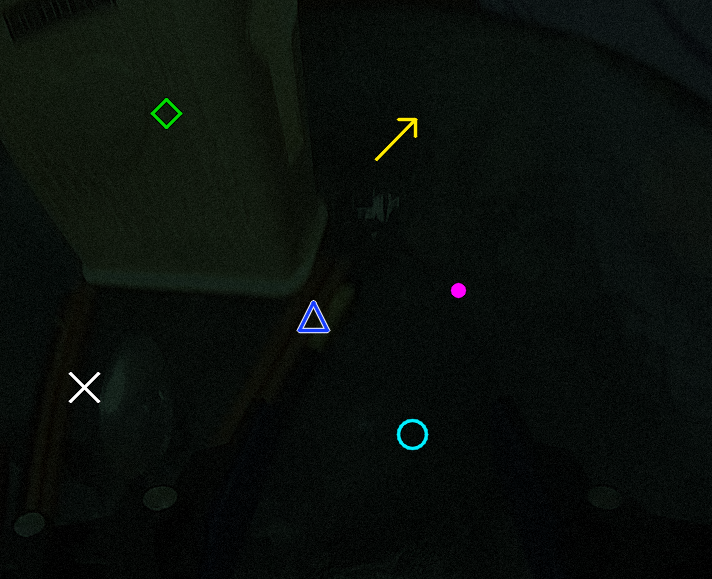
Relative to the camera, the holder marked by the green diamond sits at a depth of 15 centimetres.
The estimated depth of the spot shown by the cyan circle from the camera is 16 centimetres.
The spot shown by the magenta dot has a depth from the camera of 20 centimetres.
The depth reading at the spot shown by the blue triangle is 19 centimetres.
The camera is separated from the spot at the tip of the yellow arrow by 30 centimetres.
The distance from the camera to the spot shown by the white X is 19 centimetres.
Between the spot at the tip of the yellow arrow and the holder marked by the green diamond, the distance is 20 centimetres.
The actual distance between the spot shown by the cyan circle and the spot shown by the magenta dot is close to 7 centimetres.
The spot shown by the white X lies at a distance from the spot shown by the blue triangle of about 11 centimetres.
